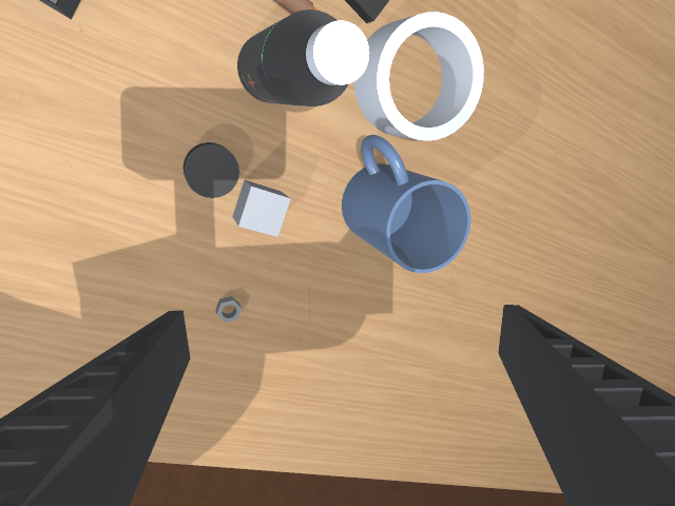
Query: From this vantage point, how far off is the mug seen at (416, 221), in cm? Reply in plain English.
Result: In camera coordinates, the mug seen at (416, 221) has a depth of 45.6 cm.
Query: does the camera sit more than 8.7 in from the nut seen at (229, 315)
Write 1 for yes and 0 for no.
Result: 1
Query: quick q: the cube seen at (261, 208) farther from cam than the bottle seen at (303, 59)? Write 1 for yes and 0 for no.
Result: 1
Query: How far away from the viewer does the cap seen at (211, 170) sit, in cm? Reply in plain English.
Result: The camera sees the cap seen at (211, 170) at a depth of 38.5 cm.
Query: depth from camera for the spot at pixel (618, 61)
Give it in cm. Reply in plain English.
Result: The camera is separated from the spot at pixel (618, 61) by 50.7 cm.
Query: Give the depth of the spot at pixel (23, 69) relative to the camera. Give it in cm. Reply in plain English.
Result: The distance between the lens and the spot at pixel (23, 69) is 33.8 cm.
